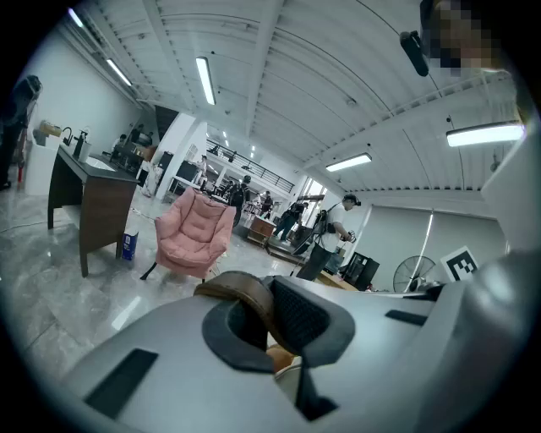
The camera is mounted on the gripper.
Question: how about the person at 330,237, is it farther than 3 feet from the camera
Write 1 for yes and 0 for no.
Answer: 1

Question: Point 325,182: more than 31 feet from the lens or not? Write 1 for yes and 0 for no.
Answer: 0

Question: Find the distance between point 294,266 and the camera.
Answer: 10.3 feet

Question: Tell me the distance from the camera to point 368,183.
Answer: 9.3 feet

Question: Depth to point 330,178, please.
Answer: 12.6 feet

Question: Seen from the camera, which is farther off, point 170,181 or point 271,121?
Answer: point 170,181

Question: Give me the depth of point 252,241.
Answer: 11.4 feet

